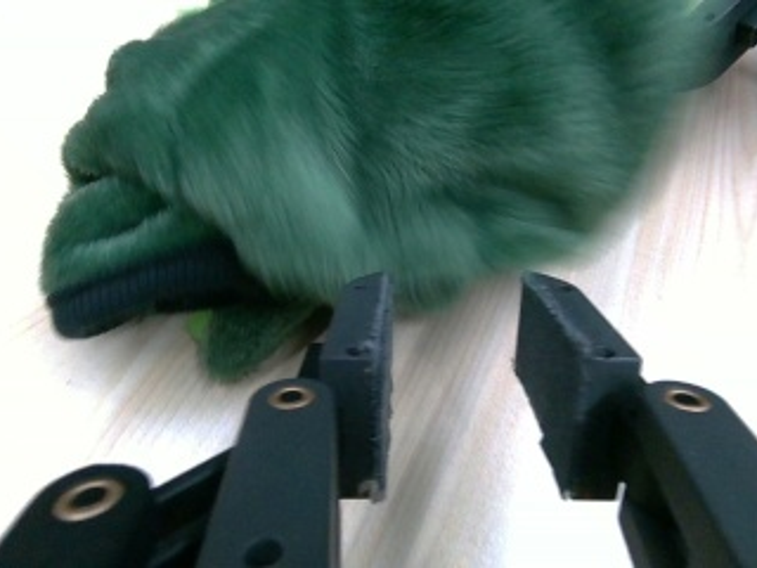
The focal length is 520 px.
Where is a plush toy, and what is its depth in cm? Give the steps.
Pixel: (318, 143)
Opposite edges: (72, 189), (630, 189)
Size in pixels = 630 - 72 = 558 px
True size ≈ 15.3 cm
Distance from the camera = focal length · true size / size in pixels = 520 · 15.3 / 558 = 14.3 cm
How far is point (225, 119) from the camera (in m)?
0.128
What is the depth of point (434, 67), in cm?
13.6
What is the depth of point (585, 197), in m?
0.143
